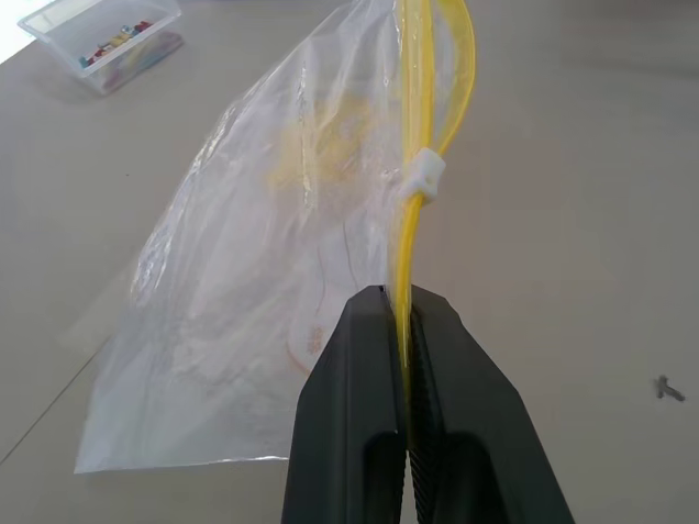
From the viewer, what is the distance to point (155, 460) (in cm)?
15.7

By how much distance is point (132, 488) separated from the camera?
0.502ft

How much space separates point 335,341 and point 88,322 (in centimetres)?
18.9

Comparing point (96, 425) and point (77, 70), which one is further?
point (77, 70)

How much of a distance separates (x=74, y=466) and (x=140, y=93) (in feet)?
0.946

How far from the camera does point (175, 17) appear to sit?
1.196 ft

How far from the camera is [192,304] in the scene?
19.6cm

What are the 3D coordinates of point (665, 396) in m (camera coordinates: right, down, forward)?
(0.096, 0.041, 0.130)

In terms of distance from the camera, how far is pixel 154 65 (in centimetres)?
37.2

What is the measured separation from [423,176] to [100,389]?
17.6 cm

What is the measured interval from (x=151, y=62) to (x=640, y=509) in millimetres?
428

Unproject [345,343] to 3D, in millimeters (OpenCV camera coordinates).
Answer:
(-1, 14, 72)

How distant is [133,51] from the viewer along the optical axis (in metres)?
0.359

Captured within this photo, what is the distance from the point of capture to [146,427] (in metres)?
0.168

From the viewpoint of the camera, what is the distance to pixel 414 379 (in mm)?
71

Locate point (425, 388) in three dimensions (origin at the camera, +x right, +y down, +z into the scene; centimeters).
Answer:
(1.2, 1.9, 6.6)

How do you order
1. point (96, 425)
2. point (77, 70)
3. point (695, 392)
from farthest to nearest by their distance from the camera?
point (77, 70) > point (96, 425) > point (695, 392)

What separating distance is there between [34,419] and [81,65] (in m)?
0.296

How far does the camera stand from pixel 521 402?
6.4cm

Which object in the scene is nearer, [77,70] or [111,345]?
[111,345]

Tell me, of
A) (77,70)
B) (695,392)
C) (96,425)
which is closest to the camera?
(695,392)

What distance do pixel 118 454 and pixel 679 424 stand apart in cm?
19.0
